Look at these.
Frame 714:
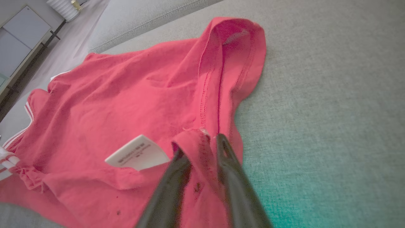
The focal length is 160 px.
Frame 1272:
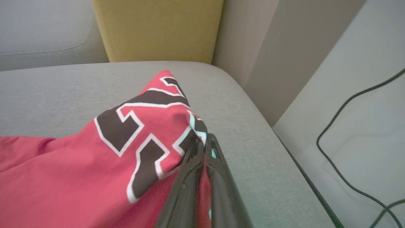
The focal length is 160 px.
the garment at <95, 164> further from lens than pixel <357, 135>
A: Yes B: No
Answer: B
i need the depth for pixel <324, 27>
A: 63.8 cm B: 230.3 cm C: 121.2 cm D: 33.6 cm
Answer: D
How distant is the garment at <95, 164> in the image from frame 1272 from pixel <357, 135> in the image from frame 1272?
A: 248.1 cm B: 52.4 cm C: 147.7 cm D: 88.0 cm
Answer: B
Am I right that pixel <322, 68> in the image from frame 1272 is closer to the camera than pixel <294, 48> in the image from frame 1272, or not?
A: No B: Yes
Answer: A
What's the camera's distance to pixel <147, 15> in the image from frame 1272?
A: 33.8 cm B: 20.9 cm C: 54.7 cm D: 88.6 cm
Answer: A
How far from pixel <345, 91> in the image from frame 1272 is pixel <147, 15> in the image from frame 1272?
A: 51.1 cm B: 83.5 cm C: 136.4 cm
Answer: A
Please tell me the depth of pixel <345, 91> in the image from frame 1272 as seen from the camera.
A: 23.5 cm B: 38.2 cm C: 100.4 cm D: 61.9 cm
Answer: B
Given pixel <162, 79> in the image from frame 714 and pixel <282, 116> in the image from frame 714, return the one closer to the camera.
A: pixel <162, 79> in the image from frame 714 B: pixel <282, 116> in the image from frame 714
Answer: B
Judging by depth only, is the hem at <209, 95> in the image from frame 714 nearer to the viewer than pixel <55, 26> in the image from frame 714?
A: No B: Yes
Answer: B
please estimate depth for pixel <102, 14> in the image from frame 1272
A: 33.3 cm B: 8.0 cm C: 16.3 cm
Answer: A
